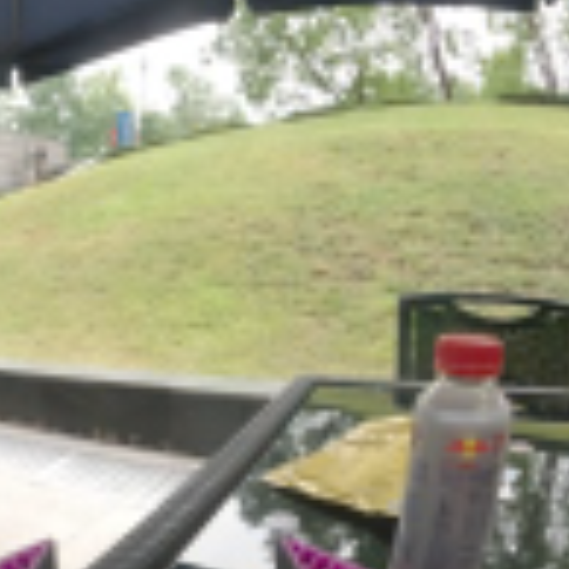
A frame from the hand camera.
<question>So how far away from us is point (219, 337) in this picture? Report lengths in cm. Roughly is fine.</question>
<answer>Point (219, 337) sits about 331 cm away.</answer>
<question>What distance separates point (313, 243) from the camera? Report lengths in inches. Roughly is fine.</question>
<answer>The depth is 156 in.</answer>
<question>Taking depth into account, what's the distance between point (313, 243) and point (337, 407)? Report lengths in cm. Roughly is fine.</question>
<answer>325 cm</answer>
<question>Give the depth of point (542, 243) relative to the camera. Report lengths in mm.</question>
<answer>About 3559 mm.</answer>
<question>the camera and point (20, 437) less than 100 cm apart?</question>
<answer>no</answer>
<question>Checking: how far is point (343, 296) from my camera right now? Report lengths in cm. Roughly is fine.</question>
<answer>The depth is 345 cm.</answer>
